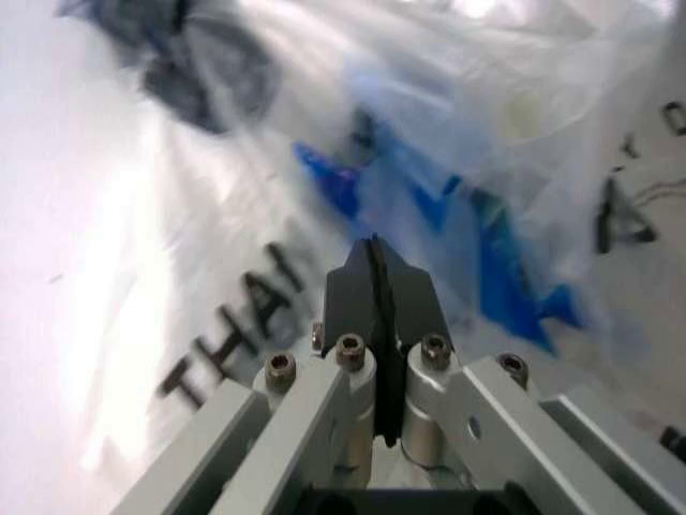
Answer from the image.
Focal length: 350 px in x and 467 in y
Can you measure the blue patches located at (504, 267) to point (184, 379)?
Roughly 7.7 in in a straight line.
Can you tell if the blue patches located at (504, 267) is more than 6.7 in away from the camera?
yep
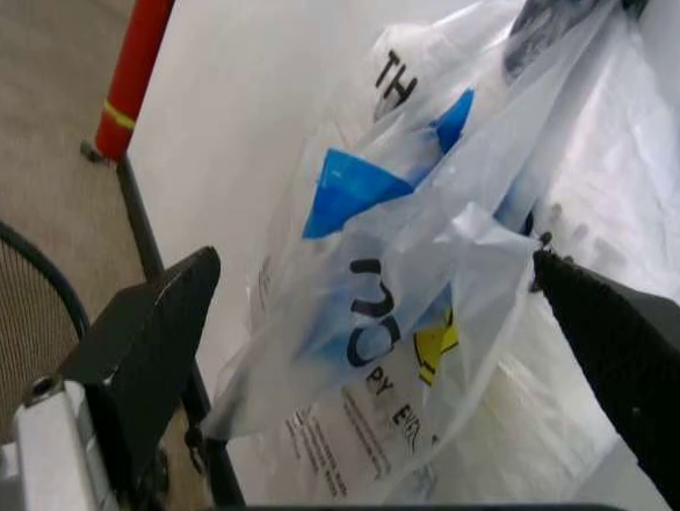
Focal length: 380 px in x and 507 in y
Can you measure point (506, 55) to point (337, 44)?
Roughly 8.9 in in a straight line.
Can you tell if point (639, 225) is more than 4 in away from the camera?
yep
